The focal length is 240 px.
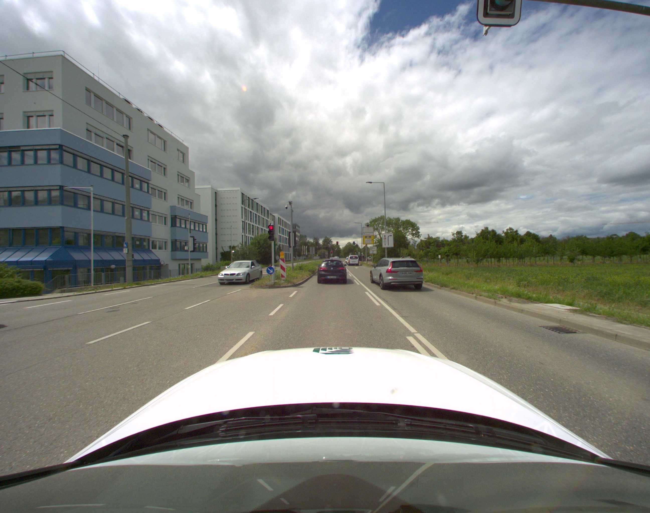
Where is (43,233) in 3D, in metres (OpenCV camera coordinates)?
(-30.10, -2.29, 25.60)

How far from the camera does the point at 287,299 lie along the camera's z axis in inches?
351

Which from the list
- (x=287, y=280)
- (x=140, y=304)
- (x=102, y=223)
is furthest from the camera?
(x=102, y=223)

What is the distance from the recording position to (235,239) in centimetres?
5982

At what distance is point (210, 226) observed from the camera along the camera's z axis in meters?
57.4

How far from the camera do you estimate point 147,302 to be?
362 inches

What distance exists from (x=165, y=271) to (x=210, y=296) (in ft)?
107

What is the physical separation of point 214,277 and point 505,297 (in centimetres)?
1975

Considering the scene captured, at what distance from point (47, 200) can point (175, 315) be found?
26.8 metres

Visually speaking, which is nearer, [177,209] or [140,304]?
[140,304]

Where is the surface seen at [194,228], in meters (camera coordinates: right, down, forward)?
(-23.18, -4.60, 41.87)

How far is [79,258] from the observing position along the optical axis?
2219cm

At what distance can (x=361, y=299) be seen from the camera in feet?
28.7

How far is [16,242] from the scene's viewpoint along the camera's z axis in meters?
23.4

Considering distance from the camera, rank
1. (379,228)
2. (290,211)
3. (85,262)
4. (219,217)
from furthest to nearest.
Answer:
(379,228) → (219,217) → (85,262) → (290,211)

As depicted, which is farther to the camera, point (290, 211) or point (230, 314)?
point (290, 211)

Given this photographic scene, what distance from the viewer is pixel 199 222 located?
43.1 meters

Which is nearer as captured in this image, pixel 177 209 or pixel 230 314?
pixel 230 314

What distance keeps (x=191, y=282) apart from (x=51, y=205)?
17.3 meters

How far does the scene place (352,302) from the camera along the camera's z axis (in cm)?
805

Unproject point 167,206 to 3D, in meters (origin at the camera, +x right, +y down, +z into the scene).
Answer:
(-24.26, -7.16, 36.36)

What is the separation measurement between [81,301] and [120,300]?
5.38 feet

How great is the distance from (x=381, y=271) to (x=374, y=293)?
66.1 inches
